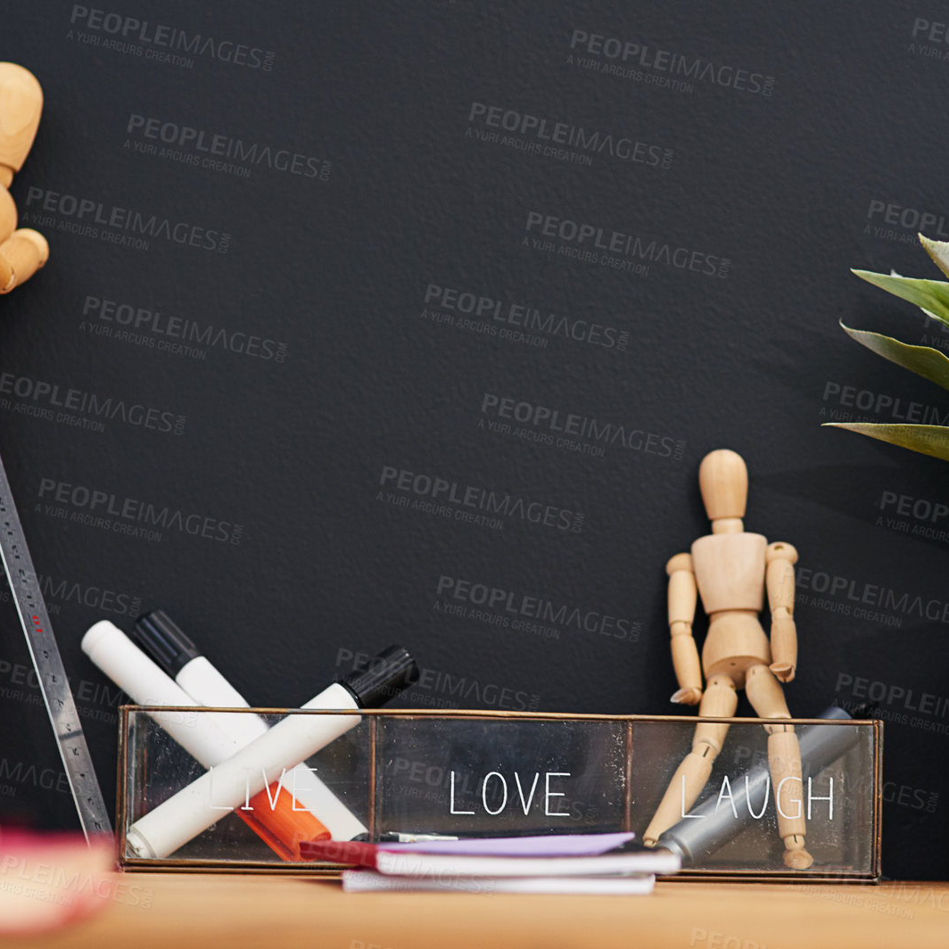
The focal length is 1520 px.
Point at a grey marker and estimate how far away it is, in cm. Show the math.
Pixel: (756, 791)
Edge pixels: (676, 851), (852, 717)
Size in the image = √((852 - 676)² + (851 - 717)²) = 221 px
Physical size ≈ 8.0 cm
Distance from the camera = focal length · physical size / size in the image = 1520 · 8.0 / 221 = 55.0 cm
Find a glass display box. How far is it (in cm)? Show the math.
Pixel: (487, 787)
Edge pixels: (123, 780), (877, 793)
Size in the image = √((877 - 123)² + (793 - 780)²) = 754 px
Physical size ≈ 27.0 cm
Distance from the camera = focal length · physical size / size in the image = 1520 · 27.0 / 754 = 54.4 cm
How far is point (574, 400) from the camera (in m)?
0.69
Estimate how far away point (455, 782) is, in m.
0.54
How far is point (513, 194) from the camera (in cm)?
70.2
